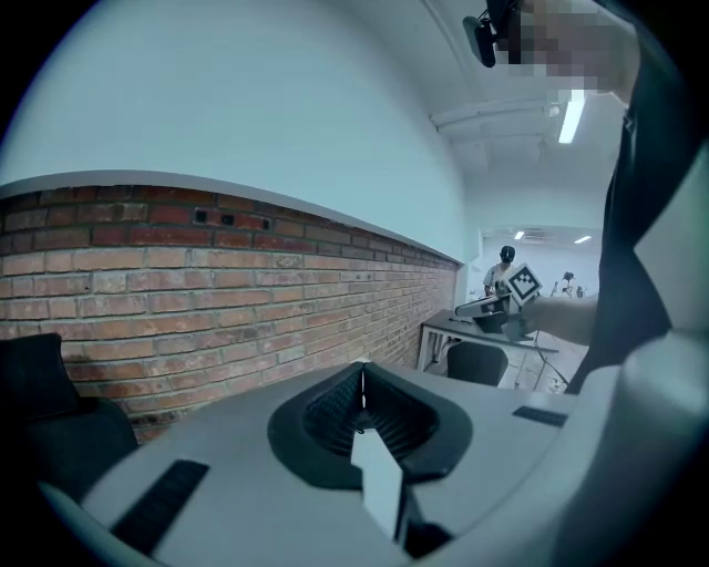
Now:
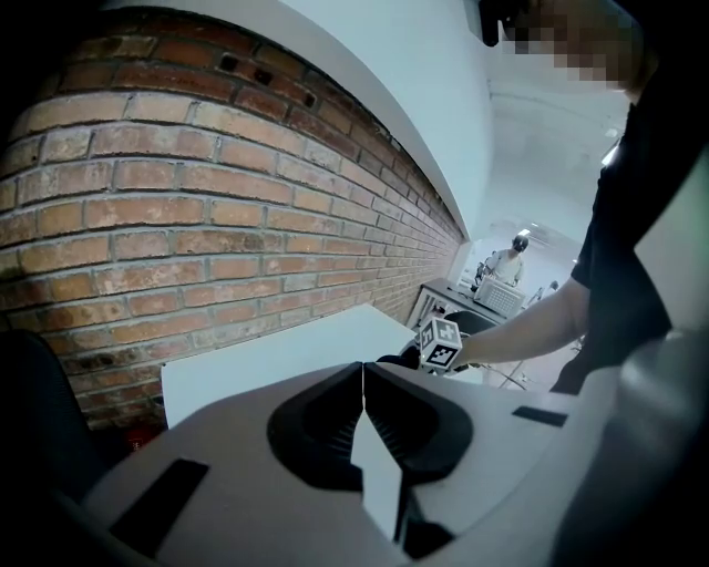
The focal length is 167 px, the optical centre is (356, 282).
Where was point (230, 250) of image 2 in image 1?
[235, 341]
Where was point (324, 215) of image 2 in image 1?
[299, 301]
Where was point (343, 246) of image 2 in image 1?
[322, 318]
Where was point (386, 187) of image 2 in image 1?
[349, 261]
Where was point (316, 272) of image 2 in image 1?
[303, 344]
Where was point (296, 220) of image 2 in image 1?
[278, 311]
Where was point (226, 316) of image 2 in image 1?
[239, 386]
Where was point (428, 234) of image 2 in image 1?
[410, 278]
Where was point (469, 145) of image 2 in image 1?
[423, 190]
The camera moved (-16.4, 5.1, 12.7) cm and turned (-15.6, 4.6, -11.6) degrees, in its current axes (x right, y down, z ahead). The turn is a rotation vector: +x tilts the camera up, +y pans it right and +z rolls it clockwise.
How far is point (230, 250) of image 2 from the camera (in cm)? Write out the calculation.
Same point in image 1: (235, 341)
Lens distortion: too large to triangulate
Depth by eye ~ 30.5 cm
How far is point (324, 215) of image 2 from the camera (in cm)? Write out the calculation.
Same point in image 1: (299, 301)
Lens distortion: small
With the camera's turn undone = (299, 301) rotated by (15.6, -4.6, 11.6) degrees = (284, 241)
Disparity in x = 284 - 324 = -40 px
Pixels from centre = 284 - 356 = -72 px
Depth = (focal length * move right - pixels from centre * move ahead) / disparity = (167 * (-16.4) - (-72) * 12.7) / (-40) = (-2738.8 - (-914.4)) / (-40) = -1824.4 / (-40) = 45.6 cm
